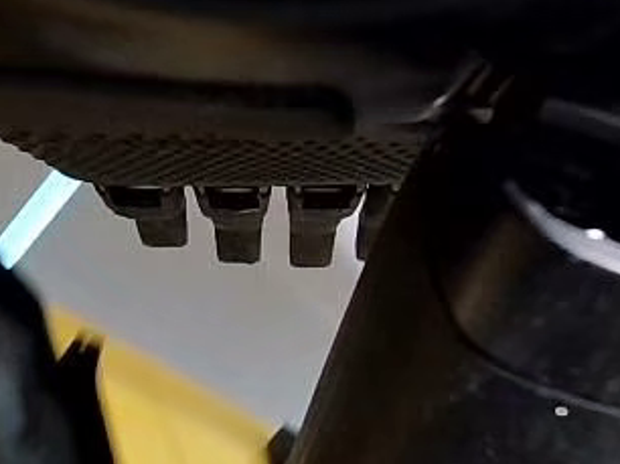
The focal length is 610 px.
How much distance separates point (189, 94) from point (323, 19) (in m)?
0.016

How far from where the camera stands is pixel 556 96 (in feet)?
0.221

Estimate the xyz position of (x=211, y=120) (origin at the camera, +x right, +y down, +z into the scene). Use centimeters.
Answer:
(-1.1, -1.2, 6.8)

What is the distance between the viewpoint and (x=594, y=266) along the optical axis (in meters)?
0.066

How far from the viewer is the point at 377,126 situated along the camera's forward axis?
69 millimetres

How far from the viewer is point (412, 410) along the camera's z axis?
7.6 cm

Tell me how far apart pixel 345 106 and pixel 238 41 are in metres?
0.013

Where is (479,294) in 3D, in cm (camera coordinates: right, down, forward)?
(1.9, 0.7, 7.0)

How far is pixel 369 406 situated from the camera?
0.080 metres

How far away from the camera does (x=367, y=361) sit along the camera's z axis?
0.081 metres

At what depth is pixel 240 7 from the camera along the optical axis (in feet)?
0.182

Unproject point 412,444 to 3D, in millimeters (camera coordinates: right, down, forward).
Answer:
(13, 27, 76)

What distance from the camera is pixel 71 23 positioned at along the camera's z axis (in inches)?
2.22

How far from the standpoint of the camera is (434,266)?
73 millimetres

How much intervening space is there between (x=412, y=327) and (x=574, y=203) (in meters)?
0.023
